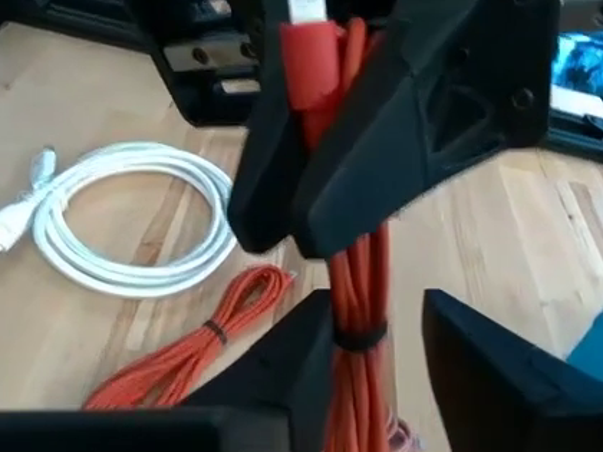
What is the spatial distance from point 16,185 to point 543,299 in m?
0.43

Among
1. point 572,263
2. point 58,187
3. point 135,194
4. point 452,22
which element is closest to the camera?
point 452,22

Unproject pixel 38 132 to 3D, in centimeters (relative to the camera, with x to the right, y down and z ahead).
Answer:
(-21.7, -7.7, 40.1)

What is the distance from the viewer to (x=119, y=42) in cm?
50.5

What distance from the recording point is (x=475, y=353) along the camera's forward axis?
0.234 ft

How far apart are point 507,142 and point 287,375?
8.6 cm

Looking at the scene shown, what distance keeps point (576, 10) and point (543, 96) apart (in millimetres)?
21

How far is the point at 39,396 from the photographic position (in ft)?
0.86

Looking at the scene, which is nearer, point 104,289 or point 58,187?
point 104,289

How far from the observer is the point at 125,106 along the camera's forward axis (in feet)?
1.46

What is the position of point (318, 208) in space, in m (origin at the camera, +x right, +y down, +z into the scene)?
(0.003, -0.003, 0.077)

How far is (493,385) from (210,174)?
1.111 feet

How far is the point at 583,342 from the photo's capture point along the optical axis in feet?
1.07

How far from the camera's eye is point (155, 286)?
31.0 cm

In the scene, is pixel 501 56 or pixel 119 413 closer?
pixel 119 413

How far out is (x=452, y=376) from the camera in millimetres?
82

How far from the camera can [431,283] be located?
37.1cm
